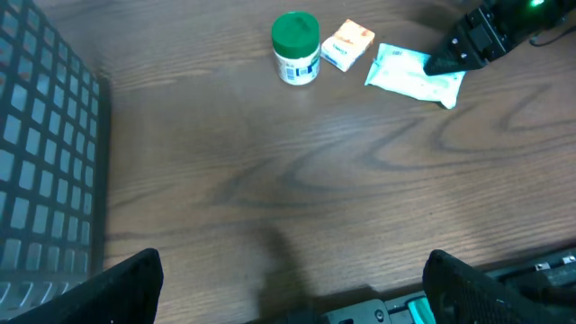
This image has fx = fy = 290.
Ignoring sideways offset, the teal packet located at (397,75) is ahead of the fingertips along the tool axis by 0.374 meters.
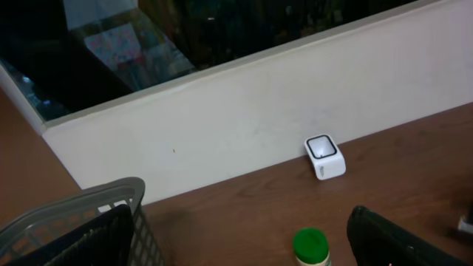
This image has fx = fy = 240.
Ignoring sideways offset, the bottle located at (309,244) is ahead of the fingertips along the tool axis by 0.243 meters.
